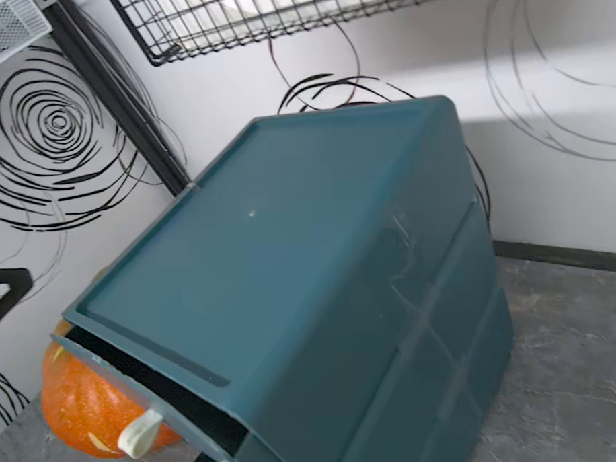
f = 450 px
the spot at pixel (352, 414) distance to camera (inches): 8.4
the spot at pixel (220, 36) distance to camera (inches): 11.0
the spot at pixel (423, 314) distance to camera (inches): 10.1
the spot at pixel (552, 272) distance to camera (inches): 16.2
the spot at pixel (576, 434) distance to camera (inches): 12.0
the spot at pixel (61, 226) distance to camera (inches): 30.0
